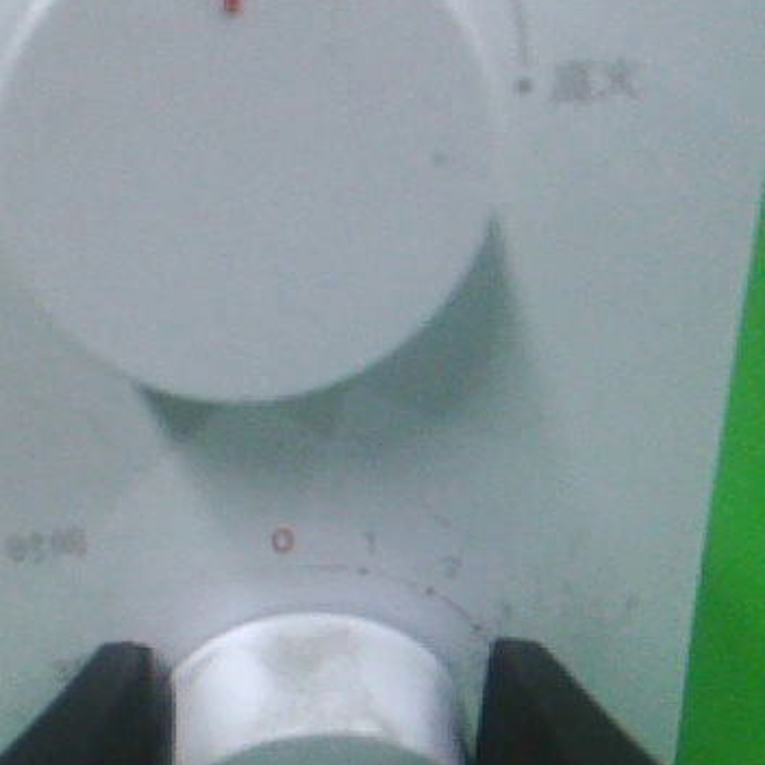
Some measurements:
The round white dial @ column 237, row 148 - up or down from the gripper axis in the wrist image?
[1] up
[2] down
[1]
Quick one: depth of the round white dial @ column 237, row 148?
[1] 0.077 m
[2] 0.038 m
[1]
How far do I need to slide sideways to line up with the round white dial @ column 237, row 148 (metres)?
Left 0.006 m.
